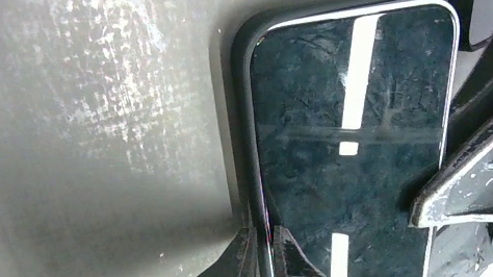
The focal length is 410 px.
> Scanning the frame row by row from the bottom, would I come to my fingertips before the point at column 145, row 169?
Yes.
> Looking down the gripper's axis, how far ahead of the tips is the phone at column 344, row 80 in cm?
2.5cm in the pointing direction.
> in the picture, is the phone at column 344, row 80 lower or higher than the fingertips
In the picture, the phone at column 344, row 80 appears higher than the fingertips.
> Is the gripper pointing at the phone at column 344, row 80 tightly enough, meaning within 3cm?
no
